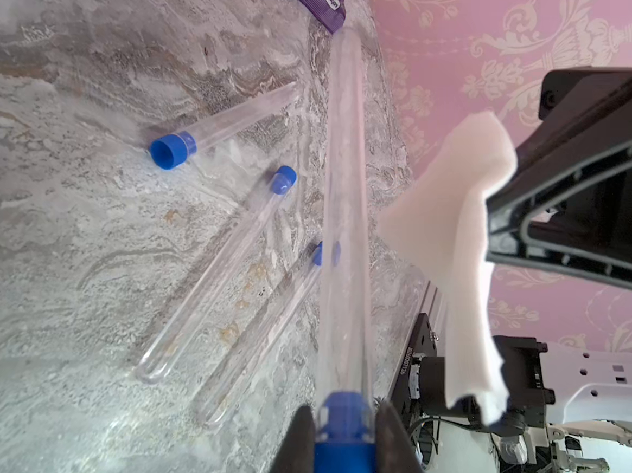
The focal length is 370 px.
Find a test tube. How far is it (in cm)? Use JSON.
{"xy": [163, 353], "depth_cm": 17.9}
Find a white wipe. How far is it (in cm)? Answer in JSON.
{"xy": [434, 222], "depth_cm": 10.3}
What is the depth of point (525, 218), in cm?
10.4
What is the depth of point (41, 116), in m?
0.149
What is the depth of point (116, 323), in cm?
16.2
